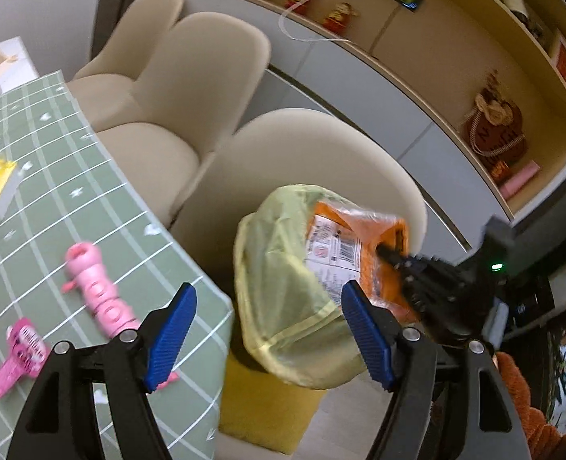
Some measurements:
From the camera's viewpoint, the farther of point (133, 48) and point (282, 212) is point (133, 48).
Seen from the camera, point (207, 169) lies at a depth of 34.2 centimetres.
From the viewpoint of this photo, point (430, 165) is 62.5 centimetres away.
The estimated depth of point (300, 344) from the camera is 22.1 centimetres.
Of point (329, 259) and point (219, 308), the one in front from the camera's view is point (219, 308).
